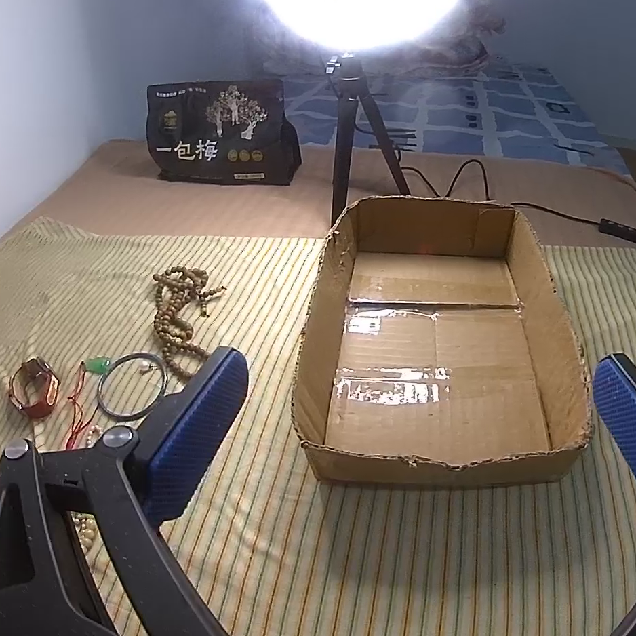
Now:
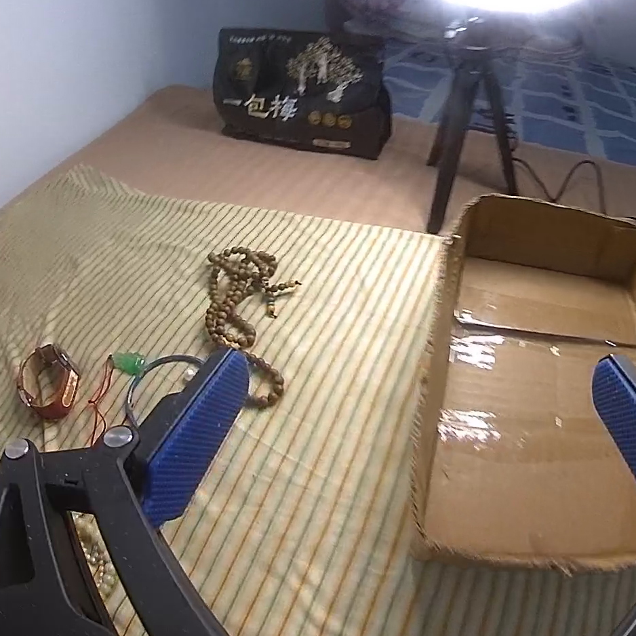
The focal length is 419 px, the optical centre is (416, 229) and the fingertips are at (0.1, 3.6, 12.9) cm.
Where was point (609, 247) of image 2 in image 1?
[480, 227]
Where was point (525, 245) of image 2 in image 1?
[405, 236]
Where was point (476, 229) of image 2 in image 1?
[361, 228]
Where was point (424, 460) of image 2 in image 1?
[318, 406]
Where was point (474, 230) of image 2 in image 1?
[360, 229]
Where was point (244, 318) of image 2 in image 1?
[184, 320]
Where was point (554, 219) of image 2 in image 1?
[426, 210]
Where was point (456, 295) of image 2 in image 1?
[347, 282]
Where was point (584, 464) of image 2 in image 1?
[461, 402]
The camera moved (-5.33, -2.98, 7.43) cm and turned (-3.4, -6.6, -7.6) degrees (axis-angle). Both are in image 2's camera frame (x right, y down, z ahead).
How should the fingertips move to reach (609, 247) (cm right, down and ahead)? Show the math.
In image 1: (480, 227)
Lens distortion: too large to triangulate
Estimated depth ≈ 33.2 cm
Right of the camera ≈ 16.6 cm
Down from the camera ≈ 1.5 cm
Offset = (right, down, depth) − fingertips = (16.6, 1.5, 33.2) − (0.1, 3.6, 12.9) = (16.5, -2.1, 20.3) cm
Is that point where the fingertips would close? no
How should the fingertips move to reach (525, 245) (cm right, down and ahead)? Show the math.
In image 1: (405, 236)
Lens distortion: small
Without the rotation = (405, 236) rotated by (3.4, 6.6, 7.6) degrees = (454, 213)
Shift in x = 454 − 525 = -71 px
Pixels from centre = 454 − 416 = 38 px
Depth = (focal length × move right − pixels from centre × move ahead) ÷ shift = (419 × (-5.33) − 38 × 7.43) ÷ (-71) = (-2233.27 − 282.34) ÷ (-71) = -2515.61 ÷ (-71) = 35.4 cm
Right of the camera ≈ 9.5 cm
Down from the camera ≈ 1.4 cm
Offset = (right, down, depth) − fingertips = (9.5, 1.4, 35.4) − (0.1, 3.6, 12.9) = (9.4, -2.2, 22.5) cm
Is that point where the fingertips would close? no
